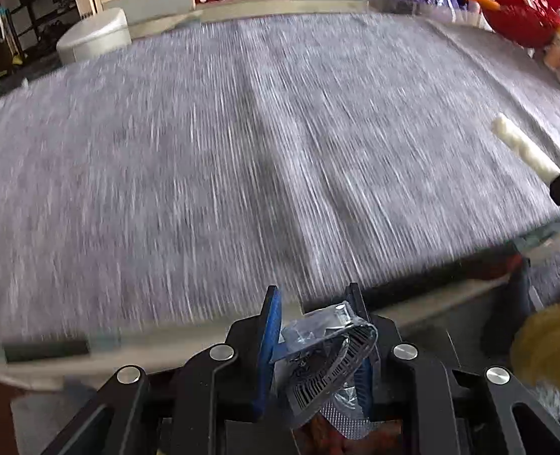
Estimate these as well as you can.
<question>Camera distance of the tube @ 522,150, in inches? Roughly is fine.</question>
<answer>6 inches</answer>
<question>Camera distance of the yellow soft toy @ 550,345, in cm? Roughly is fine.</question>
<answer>30 centimeters</answer>
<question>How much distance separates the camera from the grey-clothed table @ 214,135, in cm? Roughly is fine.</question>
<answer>23 centimeters</answer>
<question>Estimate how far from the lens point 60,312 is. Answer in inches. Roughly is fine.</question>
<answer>6 inches</answer>
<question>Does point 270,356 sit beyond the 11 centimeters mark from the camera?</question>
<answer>No</answer>
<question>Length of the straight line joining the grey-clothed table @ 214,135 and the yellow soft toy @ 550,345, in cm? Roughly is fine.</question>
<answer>52 centimeters</answer>
